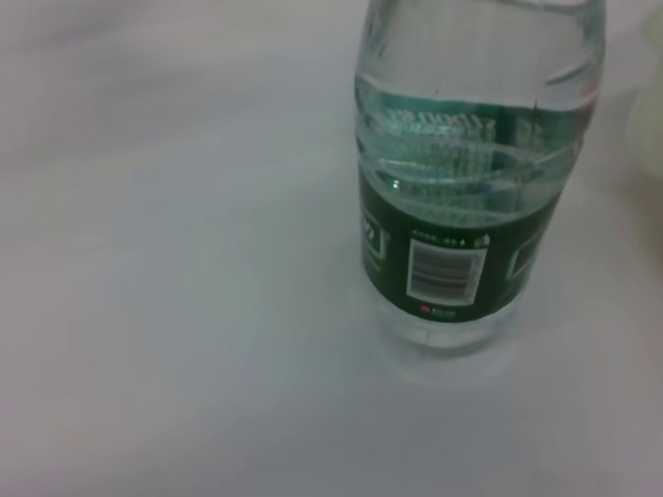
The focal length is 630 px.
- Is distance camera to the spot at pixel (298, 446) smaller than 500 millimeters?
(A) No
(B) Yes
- B
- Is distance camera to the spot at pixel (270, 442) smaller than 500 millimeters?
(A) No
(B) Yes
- B
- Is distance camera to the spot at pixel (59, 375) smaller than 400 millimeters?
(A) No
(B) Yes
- B
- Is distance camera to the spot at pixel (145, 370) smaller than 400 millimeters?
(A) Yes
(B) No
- A
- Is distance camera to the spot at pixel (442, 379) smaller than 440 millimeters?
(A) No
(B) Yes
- B
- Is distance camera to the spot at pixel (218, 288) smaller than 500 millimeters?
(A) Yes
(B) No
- A
